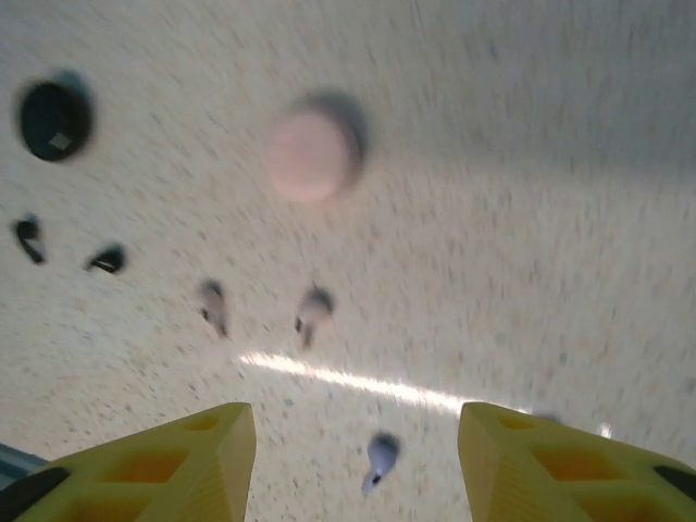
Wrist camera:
**For the fingers to point straight at the pink case at (x=313, y=152), how much horizontal and vertical travel is needed? Roughly is fine. Answer in a sentence.**
Lining up the fingers on the pink case at (x=313, y=152) means moving them 19 millimetres to the left and 31 millimetres up.

**Depth reading at the pink case at (x=313, y=152)? Roughly is fine. Answer in a sentence.**
Looking through the camera, the pink case at (x=313, y=152) is about 202 millimetres away.

